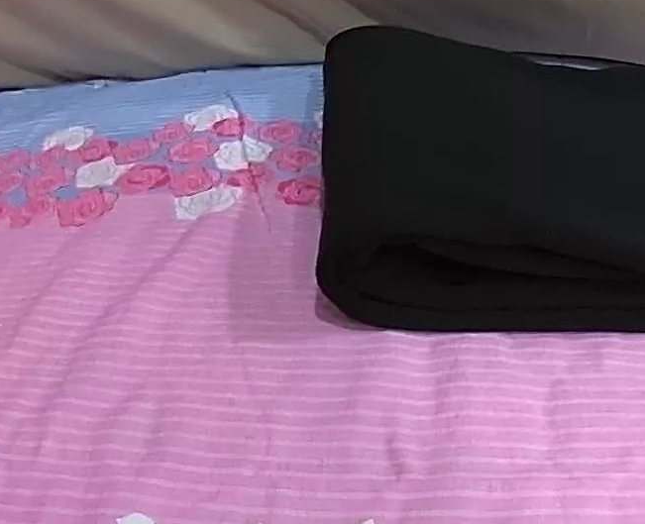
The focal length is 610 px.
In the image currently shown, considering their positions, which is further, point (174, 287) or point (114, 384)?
point (174, 287)

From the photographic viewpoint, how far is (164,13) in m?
0.43

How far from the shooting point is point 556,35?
15.63 inches

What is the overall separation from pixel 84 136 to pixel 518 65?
28.7cm

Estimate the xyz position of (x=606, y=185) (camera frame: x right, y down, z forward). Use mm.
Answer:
(118, -37, 237)

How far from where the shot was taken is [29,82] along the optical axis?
1.606 feet

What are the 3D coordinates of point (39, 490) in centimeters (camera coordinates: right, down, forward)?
(-9.7, 7.5, 18.2)

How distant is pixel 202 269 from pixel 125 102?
9.05 inches

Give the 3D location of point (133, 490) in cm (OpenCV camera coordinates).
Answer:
(-6.2, 7.3, 18.3)

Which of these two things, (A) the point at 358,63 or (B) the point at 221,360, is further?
(A) the point at 358,63

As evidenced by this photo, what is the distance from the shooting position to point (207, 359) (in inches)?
9.13

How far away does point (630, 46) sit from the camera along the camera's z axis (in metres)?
0.39

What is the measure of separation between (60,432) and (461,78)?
0.815 ft

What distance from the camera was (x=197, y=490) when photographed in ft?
0.60

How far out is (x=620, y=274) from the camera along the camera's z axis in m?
0.22

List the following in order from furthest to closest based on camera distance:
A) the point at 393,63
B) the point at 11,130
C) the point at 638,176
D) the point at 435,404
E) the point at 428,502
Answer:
the point at 11,130 → the point at 393,63 → the point at 638,176 → the point at 435,404 → the point at 428,502

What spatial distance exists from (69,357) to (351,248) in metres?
0.12

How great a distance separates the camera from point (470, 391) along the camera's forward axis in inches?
8.47

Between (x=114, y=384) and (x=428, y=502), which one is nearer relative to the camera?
(x=428, y=502)

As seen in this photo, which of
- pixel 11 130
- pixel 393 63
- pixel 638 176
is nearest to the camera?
pixel 638 176

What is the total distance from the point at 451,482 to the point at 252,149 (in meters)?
0.24

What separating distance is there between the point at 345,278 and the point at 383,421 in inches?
2.13

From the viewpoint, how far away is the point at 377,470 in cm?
19.0
